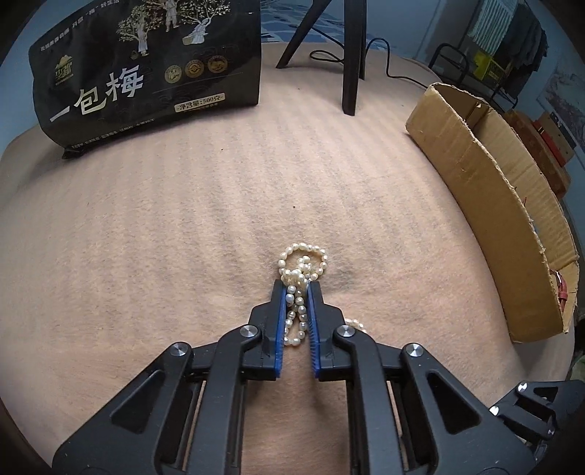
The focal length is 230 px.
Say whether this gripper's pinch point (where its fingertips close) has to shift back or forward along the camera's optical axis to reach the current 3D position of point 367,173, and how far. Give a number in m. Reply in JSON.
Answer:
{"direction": "forward", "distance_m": 0.035}

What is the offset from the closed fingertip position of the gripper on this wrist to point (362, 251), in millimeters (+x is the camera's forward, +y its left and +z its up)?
(4, -43, 22)

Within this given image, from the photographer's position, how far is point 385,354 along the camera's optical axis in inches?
2.73

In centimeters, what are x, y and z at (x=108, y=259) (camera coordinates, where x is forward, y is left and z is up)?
(10.9, 12.1, -1.9)

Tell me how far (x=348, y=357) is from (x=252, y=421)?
68 millimetres

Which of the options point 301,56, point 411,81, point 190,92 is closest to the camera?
point 190,92

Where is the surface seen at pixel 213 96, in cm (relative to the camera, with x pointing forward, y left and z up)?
(16.5, 7.1, 11.9)

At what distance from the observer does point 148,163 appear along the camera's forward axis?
0.147 m

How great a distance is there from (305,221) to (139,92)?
182 millimetres

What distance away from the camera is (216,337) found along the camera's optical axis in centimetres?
10.3

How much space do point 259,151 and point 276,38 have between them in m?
0.394

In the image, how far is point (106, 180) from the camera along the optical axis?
0.443ft

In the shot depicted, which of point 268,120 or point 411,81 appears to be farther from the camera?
point 411,81

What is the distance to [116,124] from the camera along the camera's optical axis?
0.142 metres

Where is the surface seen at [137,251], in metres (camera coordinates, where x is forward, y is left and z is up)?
(0.116, 0.097, -0.013)

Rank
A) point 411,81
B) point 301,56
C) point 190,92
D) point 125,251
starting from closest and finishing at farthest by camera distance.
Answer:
point 125,251
point 190,92
point 301,56
point 411,81

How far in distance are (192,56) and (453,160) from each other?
9.34 inches

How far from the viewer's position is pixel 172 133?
165 mm

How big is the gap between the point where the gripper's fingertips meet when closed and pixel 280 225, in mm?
39

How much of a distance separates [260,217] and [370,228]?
0.071m

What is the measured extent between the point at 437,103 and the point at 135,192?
0.842ft

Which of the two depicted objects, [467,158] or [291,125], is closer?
[467,158]

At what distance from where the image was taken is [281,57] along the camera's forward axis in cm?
23.9

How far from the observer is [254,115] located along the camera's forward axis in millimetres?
184

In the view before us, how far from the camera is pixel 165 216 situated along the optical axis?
129mm

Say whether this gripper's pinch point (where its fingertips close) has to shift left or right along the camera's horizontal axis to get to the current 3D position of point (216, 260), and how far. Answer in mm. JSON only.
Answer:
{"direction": "left", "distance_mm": 43}
